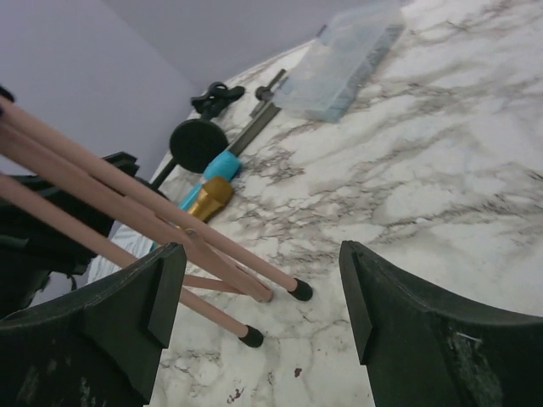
Distance (the leg feet at (x=301, y=291), the point at (x=333, y=239)):
3 inches
Distance (the point at (x=146, y=249), the point at (x=49, y=178)):
17 inches
Distance (the point at (x=112, y=34), the point at (x=206, y=45)):
10 inches
